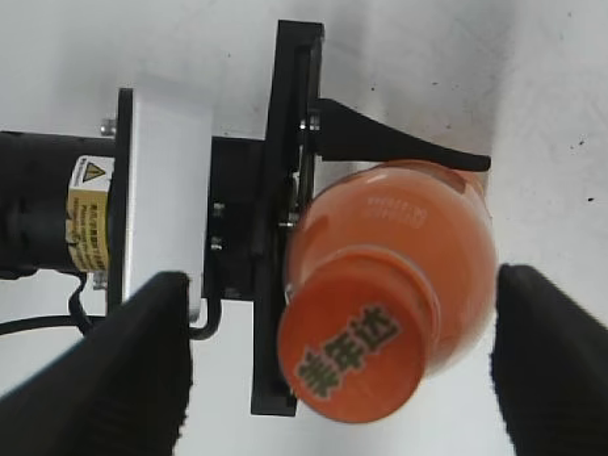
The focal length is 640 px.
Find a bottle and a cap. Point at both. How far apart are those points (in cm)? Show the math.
Bottle: pixel (391, 259), depth ~ 13.7 cm
Cap: pixel (356, 325), depth ~ 12.3 cm
Gap in the image plane ~ 1.3 cm
Depth gap = 13.7 - 12.3 = 1.4 cm
Straight-line distance = sqrt(gap in the image plane**2 + depth gap**2) = sqrt(1.3**2 + 1.4**2) = 1.9 cm
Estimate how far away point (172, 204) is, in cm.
17.9
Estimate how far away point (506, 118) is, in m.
0.347
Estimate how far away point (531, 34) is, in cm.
34.3
